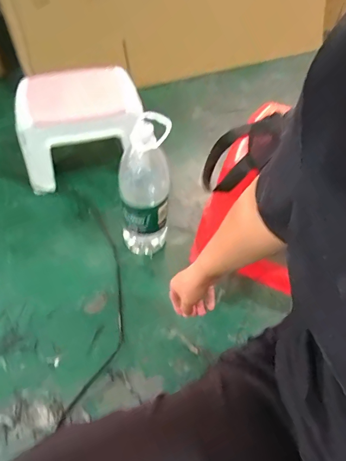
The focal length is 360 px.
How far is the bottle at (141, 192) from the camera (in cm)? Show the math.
Endpoints: (146, 111), (141, 255)
True span ≈ 29.9 cm
Span in pixels = √((146 − 141)² + (255 − 111)²) = 144 px
Distance from the camera = focal length × true span / span in pixels = 360 × 29.9 / 144 = 74.8 cm
